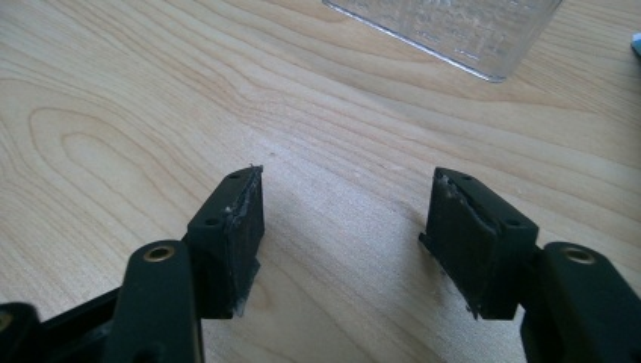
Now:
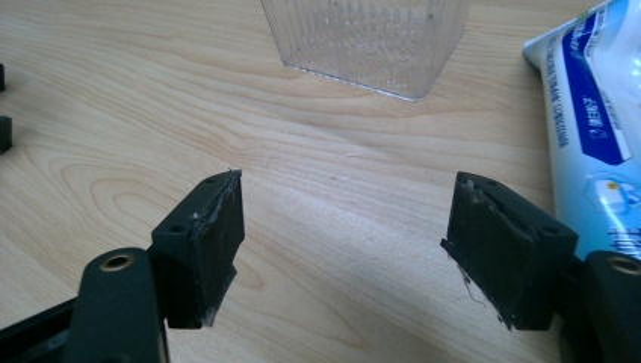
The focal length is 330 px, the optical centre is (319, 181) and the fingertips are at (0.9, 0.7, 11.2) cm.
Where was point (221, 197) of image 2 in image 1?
[247, 192]
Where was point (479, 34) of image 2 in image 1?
[577, 14]
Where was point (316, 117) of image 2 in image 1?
[362, 78]
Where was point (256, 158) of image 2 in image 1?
[275, 117]
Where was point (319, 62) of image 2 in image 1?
[373, 9]
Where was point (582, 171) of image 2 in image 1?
out of view
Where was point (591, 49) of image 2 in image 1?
out of view
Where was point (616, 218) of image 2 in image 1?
out of view
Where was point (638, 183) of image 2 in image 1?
out of view
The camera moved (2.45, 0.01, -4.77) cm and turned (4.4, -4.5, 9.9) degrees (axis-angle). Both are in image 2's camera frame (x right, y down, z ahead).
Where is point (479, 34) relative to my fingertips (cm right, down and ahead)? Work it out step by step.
Same point in image 1: (577, 14)
Lens distortion: small
With the camera's turn undone = (577, 14) rotated by (-4.4, 4.5, -9.9) degrees = (577, -9)
Disparity in x = 577 − 479 = 98 px
Pixels from centre = 577 − 319 = 258 px
Depth = (focal length × move right − pixels from centre × move ahead) / disparity = (330 × 2.45 − 258 × (-4.77)) / 98 = (808.5 − (-1230.66)) / 98 = 2039.16 / 98 = 20.8 cm
Right of the camera ≈ 10.2 cm
Down from the camera ≈ -9.4 cm
From the fingertips = (right, down, depth) − fingertips = (10.2, -9.4, 20.8) − (0.9, 0.7, 11.2) = (9.3, -10.1, 9.6) cm
Between the fingers? no
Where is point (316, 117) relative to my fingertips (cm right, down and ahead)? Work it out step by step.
Same point in image 1: (362, 78)
Lens distortion: small
With the camera's turn undone = (362, 78) rotated by (-4.4, 4.5, -9.9) degrees = (371, 96)
Disparity in x = 371 − 316 = 55 px
Pixels from centre = 371 − 319 = 52 px
Depth = (focal length × move right − pixels from centre × move ahead) / disparity = (330 × 2.45 − 52 × (-4.77)) / 55 = (808.5 − (-248.04)) / 55 = 1056.54 / 55 = 19.2 cm
Right of the camera = (x − centre x) × depth / focal length = (316 − 319) × 19.2 / 330 = -0.2 cm
Down from the camera = (y − centre y) × depth / focal length = (117 − 181) × 19.2 / 330 = -3.7 cm
From the fingertips = (right, down, depth) − fingertips = (-0.2, -3.7, 19.2) − (0.9, 0.7, 11.2) = (-1.1, -4.4, 8.0) cm
Between the fingers? no
